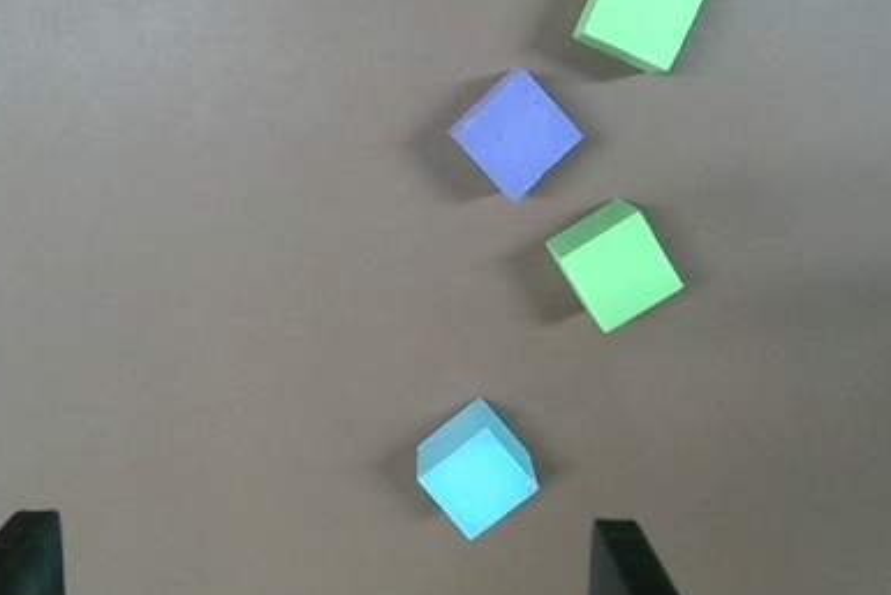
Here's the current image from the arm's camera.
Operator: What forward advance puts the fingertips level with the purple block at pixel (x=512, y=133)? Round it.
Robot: The purple block at pixel (x=512, y=133) is 42 centimetres ahead.
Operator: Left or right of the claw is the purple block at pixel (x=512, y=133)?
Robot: I'm going with right.
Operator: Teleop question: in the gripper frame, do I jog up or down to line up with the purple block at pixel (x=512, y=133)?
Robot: In the end effector's frame, pointing straight at the purple block at pixel (x=512, y=133) requires the gripper to move up.
